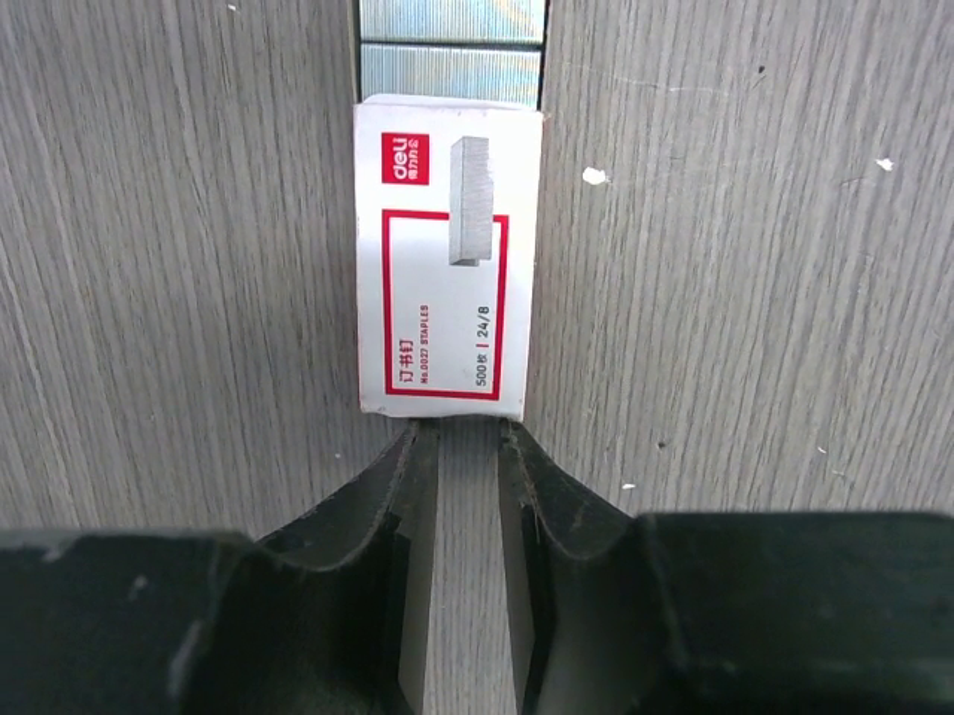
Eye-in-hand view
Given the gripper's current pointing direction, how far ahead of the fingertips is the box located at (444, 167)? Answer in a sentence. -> Moving straight along its axis, the tool tip reaches the level of the box located at (444, 167) after 2.3 cm.
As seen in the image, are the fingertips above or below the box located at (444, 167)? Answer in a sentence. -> In the image, the fingertips are below the box located at (444, 167).
